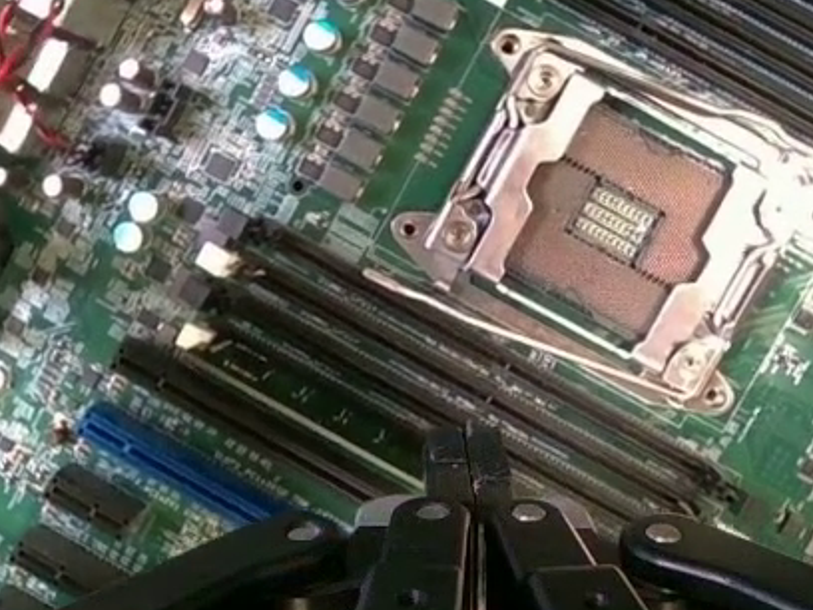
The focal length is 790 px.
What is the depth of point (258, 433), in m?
0.207
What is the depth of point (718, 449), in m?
0.210
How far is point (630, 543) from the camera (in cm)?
10.3
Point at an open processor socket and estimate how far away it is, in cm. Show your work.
Location: (616, 222)
Edge pixels: (478, 147), (760, 288)
Span in the image = √((760 - 478)² + (288 - 147)²) = 315 px
Physical span ≈ 8.2 cm
Depth = focal length · physical span / span in the image = 790 · 8.2 / 315 = 20.6 cm
